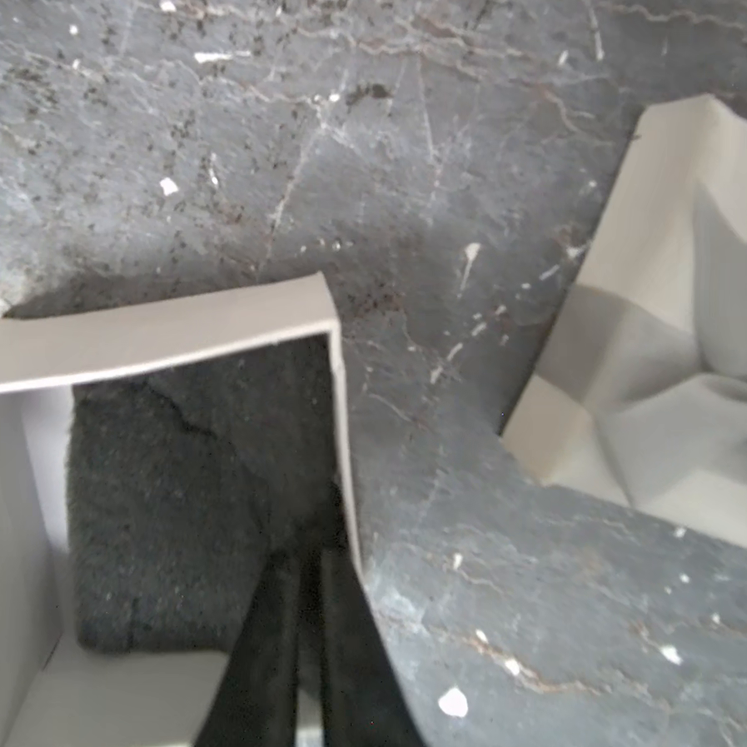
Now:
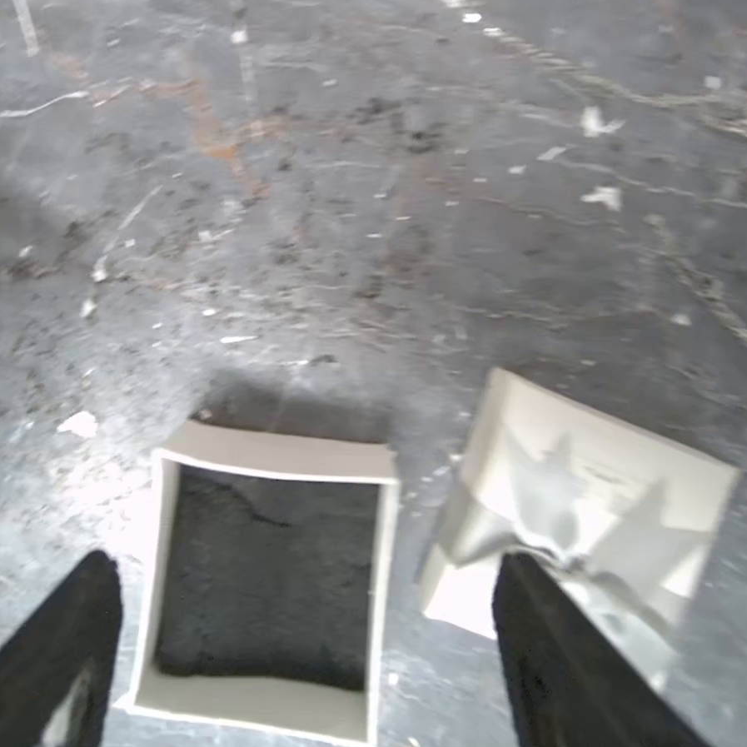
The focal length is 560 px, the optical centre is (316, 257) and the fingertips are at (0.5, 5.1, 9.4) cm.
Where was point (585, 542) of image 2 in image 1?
out of view
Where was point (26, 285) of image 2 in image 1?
out of view
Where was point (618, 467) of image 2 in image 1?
out of view
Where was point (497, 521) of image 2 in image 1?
[670, 339]
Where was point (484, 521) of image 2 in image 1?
[644, 340]
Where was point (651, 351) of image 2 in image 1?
out of view
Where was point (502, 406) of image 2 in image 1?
[691, 156]
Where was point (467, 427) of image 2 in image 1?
[596, 204]
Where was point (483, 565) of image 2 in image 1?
[651, 406]
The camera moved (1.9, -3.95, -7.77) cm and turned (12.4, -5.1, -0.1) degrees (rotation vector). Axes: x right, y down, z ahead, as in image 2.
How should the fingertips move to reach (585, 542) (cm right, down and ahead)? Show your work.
In image 1: out of view, so can't triangulate
Depth: about 16.9 cm
Right of the camera: about 8.1 cm
Down from the camera: about 8.0 cm
Offset = (right, down, depth) - fingertips = (8.1, 8.0, 16.9) - (0.5, 5.1, 9.4) = (7.6, 2.9, 7.5) cm
Would closing now pinch that exact spot? no
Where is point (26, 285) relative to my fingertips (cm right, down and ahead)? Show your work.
In image 1: out of view, so can't triangulate
Depth: about 20.1 cm
Right of the camera = (x - centre x) * depth / focal length = (26 - 316) * 20.1 / 560 = -10.4 cm
Down from the camera = (y - centre y) * depth / focal length = (285 - 257) * 20.1 / 560 = 1.0 cm
Offset = (right, down, depth) - fingertips = (-10.4, 1.0, 20.1) - (0.5, 5.1, 9.4) = (-10.9, -4.1, 10.7) cm
Would closing now pinch that exact spot? no
